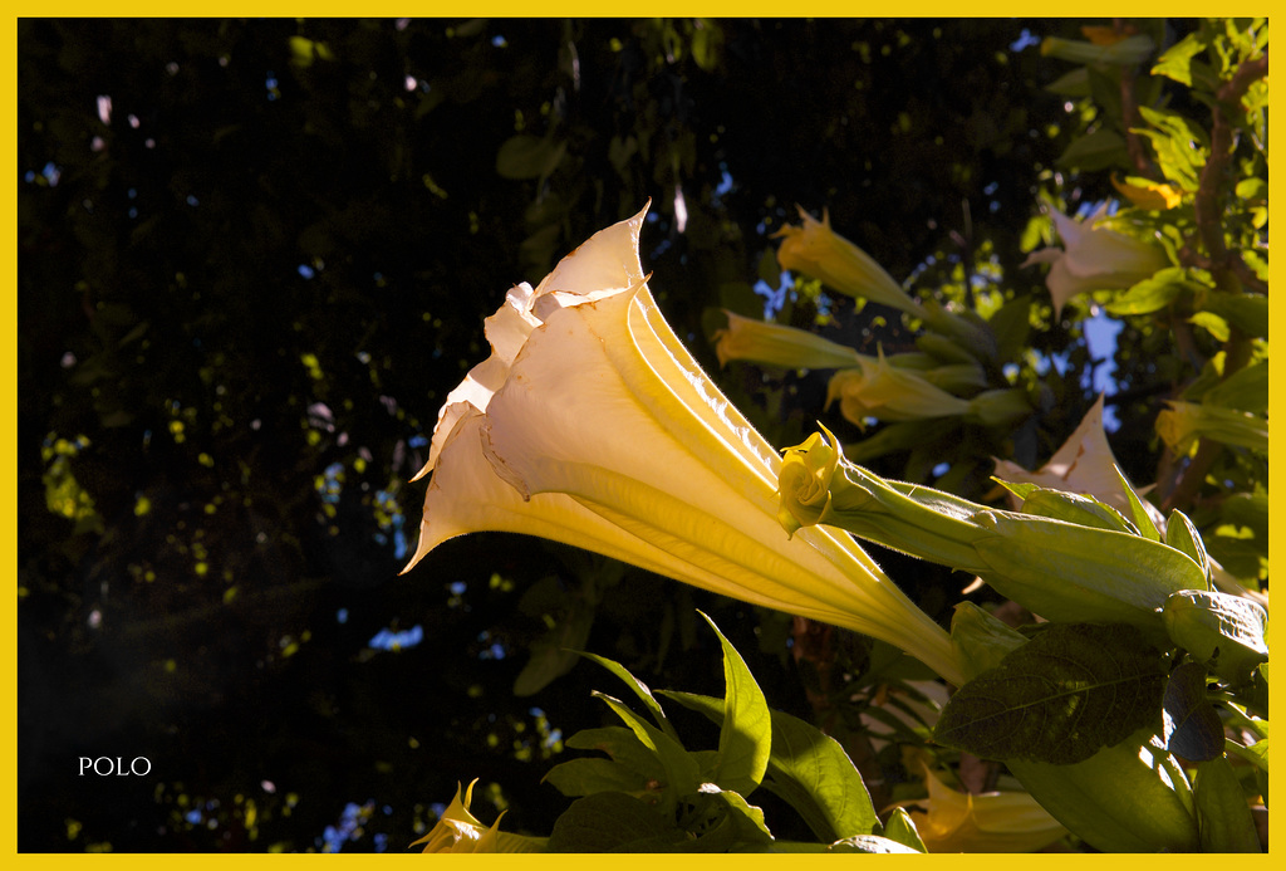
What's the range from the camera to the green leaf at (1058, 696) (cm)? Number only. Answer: 37.2
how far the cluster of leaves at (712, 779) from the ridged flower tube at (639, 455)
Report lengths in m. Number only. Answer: 0.113
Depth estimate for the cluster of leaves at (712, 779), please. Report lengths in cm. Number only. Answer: 40.0
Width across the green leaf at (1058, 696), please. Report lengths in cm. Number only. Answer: 4.2
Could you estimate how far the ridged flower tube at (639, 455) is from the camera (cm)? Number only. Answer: 40.0
